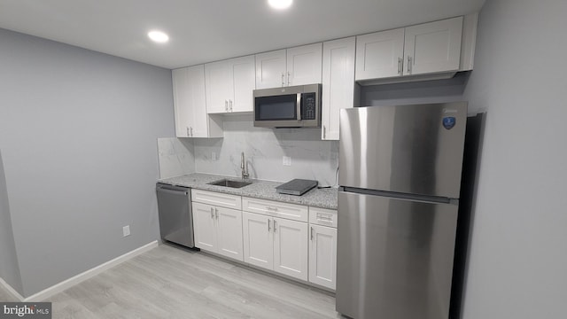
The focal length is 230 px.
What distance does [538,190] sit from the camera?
83cm

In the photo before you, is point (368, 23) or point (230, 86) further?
point (230, 86)

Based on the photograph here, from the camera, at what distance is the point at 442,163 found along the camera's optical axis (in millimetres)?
1485

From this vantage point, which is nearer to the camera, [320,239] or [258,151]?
[320,239]

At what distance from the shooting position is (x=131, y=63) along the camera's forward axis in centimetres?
279

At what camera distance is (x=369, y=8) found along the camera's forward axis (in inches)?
63.6

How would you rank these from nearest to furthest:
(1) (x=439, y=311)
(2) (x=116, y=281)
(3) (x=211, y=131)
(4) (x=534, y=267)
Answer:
1. (4) (x=534, y=267)
2. (1) (x=439, y=311)
3. (2) (x=116, y=281)
4. (3) (x=211, y=131)

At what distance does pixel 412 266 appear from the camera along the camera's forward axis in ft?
5.32

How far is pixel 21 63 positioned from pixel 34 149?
73cm

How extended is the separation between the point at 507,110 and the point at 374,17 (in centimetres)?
111

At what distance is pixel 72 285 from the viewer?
237cm

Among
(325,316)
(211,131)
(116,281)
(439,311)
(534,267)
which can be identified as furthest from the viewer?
(211,131)

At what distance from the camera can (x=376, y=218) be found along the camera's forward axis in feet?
5.55

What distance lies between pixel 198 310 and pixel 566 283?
90.5 inches

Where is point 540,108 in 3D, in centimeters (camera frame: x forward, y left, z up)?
(85, -94, 19)

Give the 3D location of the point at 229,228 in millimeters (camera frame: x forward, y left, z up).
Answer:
(2678, 625, -787)

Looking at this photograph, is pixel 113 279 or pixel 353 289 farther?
pixel 113 279

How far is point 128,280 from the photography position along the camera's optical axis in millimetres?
2469

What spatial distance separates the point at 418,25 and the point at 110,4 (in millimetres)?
2248

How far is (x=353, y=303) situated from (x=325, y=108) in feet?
5.59

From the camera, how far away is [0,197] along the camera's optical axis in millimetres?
2047

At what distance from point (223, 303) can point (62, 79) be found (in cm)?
260

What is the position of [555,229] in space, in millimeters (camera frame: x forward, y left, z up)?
(728, -846, -219)
